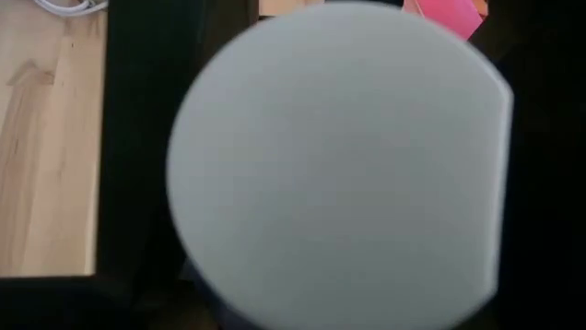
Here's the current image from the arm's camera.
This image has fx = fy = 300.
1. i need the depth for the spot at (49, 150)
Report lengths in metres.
0.266 metres
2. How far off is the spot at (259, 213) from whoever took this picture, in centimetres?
4.4 centimetres
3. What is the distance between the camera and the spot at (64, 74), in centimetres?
29.7 centimetres
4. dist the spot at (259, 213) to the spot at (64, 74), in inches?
13.9 inches
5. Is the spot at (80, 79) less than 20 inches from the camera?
yes
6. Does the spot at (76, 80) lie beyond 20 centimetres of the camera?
yes
